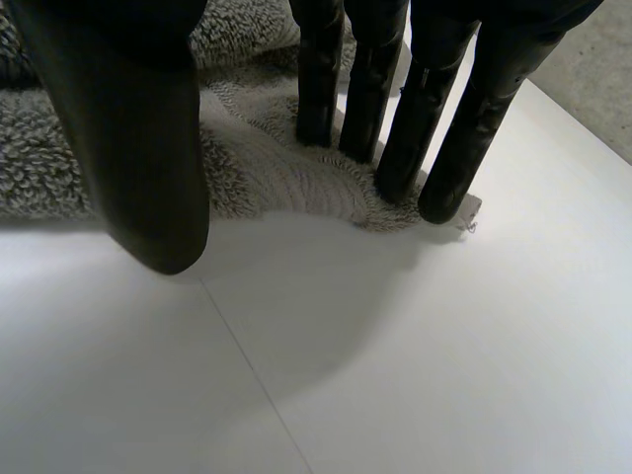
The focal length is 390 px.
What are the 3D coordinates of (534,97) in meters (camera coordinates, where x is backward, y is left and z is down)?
(-0.454, -0.261, -0.161)

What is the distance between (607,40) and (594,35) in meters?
0.016

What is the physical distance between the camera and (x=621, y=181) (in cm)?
37.9

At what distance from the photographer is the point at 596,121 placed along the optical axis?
472 millimetres

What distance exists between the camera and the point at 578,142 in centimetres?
40.4

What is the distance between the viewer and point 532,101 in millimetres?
441

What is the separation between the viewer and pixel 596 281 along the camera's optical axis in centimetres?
20.6

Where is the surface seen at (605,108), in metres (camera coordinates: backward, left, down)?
(-0.463, -0.353, -0.151)

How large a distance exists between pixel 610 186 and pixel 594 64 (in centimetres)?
20.8

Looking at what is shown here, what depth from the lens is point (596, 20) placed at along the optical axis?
0.451 m

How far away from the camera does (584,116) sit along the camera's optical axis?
48.0 centimetres

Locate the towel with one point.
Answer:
(267, 179)

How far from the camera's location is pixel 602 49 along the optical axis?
453 millimetres
